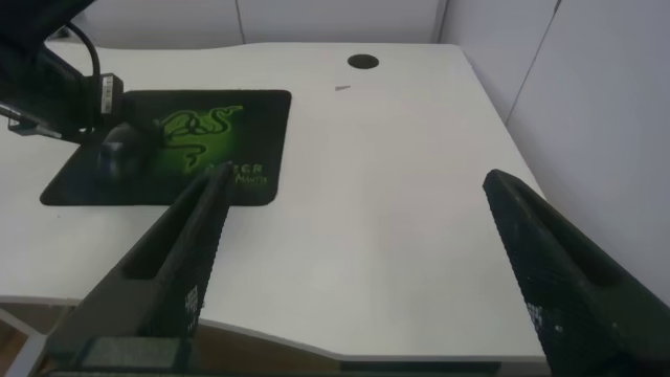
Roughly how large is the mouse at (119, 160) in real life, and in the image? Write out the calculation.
Real size ≈ 7.1 cm
Edge pixels: (108, 181), (137, 130)
Size in pixels = √((137 - 108)² + (181 - 130)²) = 59 px
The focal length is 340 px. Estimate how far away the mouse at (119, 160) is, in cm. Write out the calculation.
Depth = focal length · real size / size in pixels = 340 · 7.1 / 59 = 40.9 cm
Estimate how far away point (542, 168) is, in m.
0.429
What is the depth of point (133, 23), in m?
0.691
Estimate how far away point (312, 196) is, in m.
0.395
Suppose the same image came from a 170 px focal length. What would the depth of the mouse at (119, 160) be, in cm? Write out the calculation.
Depth = focal length · real size / size in pixels = 170 · 7.1 / 59 = 20.5 cm
